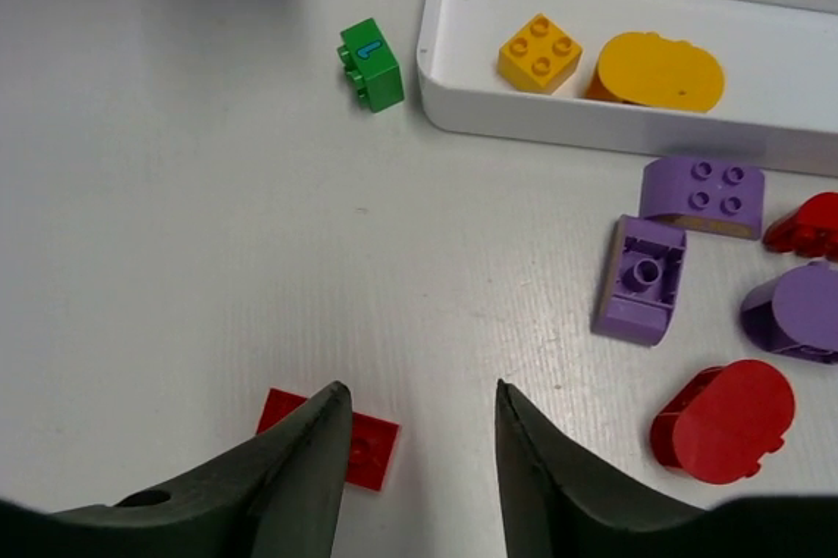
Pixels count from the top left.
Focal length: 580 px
**If this photo were flipped horizontally, which side would the tray at (819, 100) be on, left or right?**
Left

**Does moving the red lego at (728, 419) rightward, as the camera sees it, eat into the gap between it and the yellow lego at (539, 59)?**
No

**Which of the red lego at (728, 419) or the yellow lego at (539, 59) would a right-to-left scan of the image pass over first?**
The red lego

**Would the test x < width / 2 evaluate to true for the tray at (819, 100)?**
No

